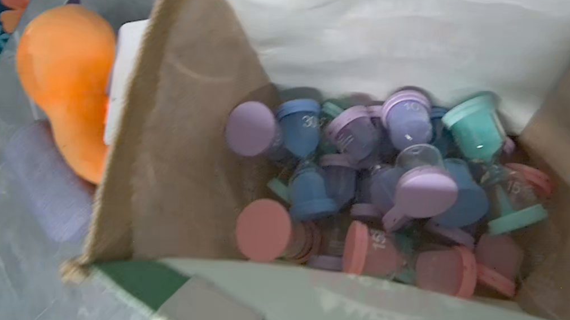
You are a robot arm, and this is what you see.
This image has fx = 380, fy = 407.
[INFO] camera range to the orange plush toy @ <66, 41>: 40.3 cm
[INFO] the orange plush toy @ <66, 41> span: 15.4 cm
